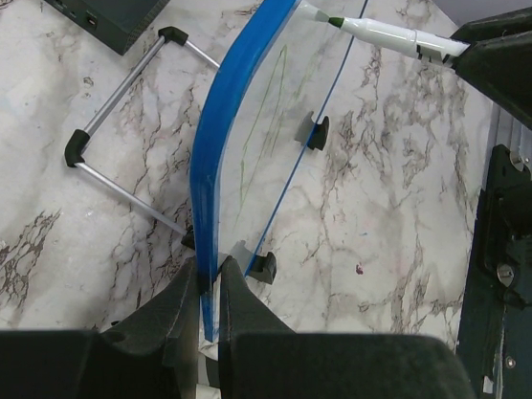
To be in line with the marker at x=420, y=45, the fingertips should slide 8.1 cm to the right.
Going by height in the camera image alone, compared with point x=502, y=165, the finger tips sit lower.
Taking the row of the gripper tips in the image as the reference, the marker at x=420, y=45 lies above it.
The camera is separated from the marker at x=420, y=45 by 14.4 cm.
